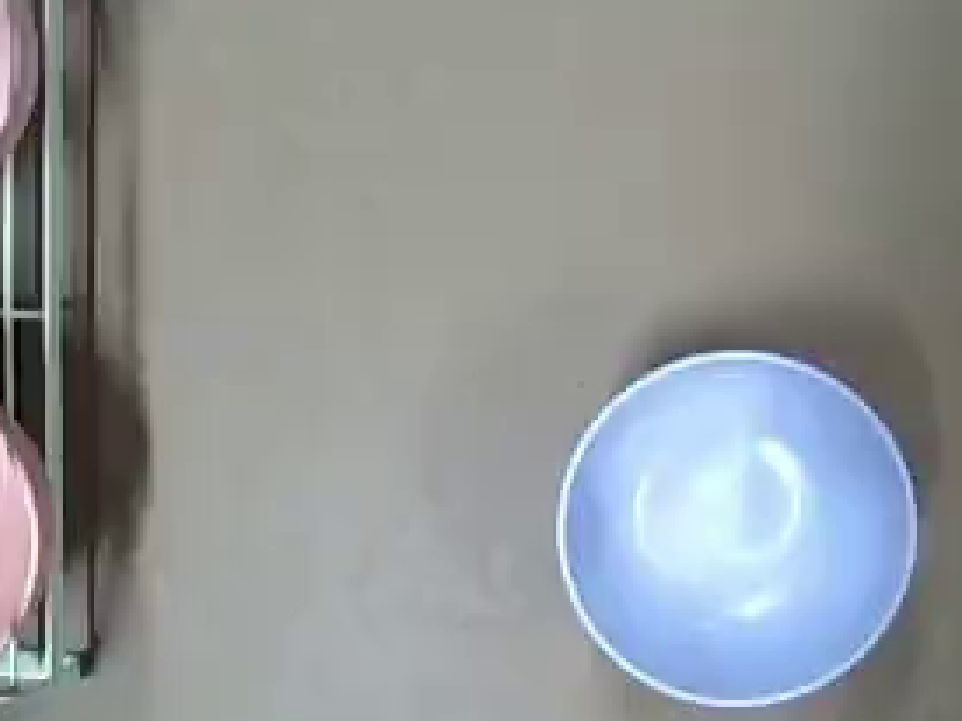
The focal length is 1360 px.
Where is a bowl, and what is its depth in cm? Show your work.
Pixel: (739, 530)
Endpoints: (557, 528), (918, 528)
Apparent size = 918 - 557 = 361 px
Physical size ≈ 13.9 cm
Distance from the camera = focal length * physical size / apparent size = 1360 * 13.9 / 361 = 52.4 cm
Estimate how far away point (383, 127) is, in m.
0.544
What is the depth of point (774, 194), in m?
0.546
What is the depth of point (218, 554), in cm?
57.2
